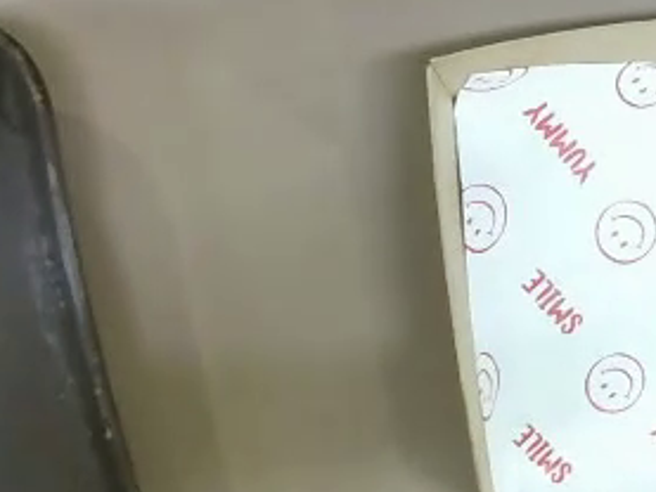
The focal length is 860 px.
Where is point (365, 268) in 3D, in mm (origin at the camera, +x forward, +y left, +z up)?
(227, -10, -6)

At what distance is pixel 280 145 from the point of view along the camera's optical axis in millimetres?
224

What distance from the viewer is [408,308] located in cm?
22.9

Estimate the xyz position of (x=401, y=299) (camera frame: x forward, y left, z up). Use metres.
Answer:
(0.228, -0.019, -0.014)

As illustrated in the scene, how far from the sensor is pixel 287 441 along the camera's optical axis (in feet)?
0.770

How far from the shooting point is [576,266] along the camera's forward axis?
0.740ft

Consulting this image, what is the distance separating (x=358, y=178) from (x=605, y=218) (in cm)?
6.8

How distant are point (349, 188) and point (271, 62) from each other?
3.9cm

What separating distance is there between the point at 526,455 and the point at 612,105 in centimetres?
10.1

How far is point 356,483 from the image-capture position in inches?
9.29

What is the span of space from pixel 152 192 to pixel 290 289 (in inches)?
1.77

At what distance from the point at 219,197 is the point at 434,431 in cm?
8.7

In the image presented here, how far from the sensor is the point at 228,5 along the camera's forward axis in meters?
0.219

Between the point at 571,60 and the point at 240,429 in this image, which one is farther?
the point at 240,429

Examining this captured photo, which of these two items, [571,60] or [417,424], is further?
[417,424]

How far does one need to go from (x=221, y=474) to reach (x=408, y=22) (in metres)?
0.134

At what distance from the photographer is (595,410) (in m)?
0.231

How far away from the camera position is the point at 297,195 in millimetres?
225

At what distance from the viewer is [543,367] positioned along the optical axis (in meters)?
0.230

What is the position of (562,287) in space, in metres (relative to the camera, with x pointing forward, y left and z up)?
(0.227, -0.063, -0.011)
